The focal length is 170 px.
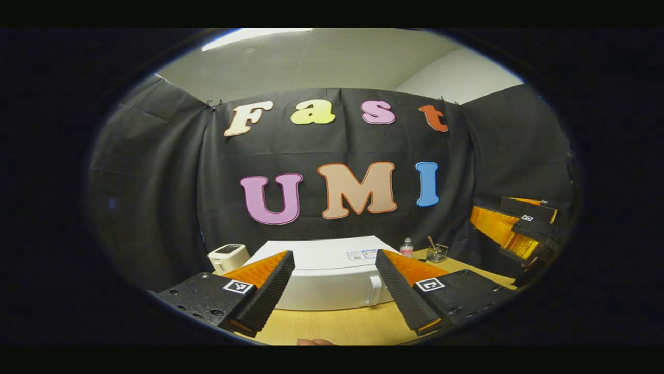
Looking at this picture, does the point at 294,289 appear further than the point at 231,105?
No

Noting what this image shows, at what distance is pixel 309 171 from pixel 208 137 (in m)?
0.64

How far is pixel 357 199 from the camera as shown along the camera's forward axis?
71.7cm

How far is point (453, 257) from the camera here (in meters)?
0.61

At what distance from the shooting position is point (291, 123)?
0.71 meters

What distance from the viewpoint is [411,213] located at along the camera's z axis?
723 millimetres

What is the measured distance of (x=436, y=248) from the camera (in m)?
0.65

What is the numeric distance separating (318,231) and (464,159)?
86.0 cm

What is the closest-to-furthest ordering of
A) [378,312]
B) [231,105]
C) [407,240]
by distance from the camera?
[378,312]
[407,240]
[231,105]

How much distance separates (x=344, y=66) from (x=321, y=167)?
4.793ft

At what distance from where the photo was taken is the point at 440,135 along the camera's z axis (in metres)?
0.71

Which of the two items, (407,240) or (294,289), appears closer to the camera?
(294,289)

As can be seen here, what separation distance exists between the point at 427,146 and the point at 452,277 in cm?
84.0

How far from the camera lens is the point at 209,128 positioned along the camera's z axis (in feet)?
2.30

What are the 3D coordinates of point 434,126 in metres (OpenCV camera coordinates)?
(0.562, -0.395, 0.711)

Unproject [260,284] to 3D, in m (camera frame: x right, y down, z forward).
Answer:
(-0.044, 0.066, 0.080)

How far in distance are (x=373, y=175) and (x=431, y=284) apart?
68.2 centimetres

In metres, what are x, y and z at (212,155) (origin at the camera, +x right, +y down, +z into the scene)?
(-0.643, -0.214, 0.706)

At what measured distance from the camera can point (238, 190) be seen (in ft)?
2.33

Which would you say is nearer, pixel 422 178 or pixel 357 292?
pixel 357 292

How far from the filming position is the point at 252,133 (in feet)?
2.33

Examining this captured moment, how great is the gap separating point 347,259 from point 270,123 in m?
0.74

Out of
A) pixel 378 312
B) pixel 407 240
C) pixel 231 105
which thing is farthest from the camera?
pixel 231 105
